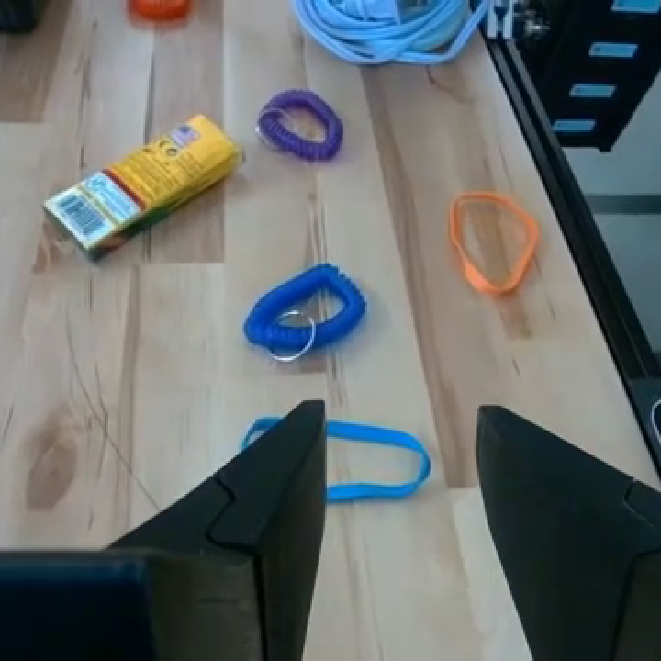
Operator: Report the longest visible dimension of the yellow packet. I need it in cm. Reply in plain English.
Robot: About 9.5 cm.
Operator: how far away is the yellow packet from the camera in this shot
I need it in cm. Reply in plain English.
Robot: Roughly 28.8 cm from the viewpoint.
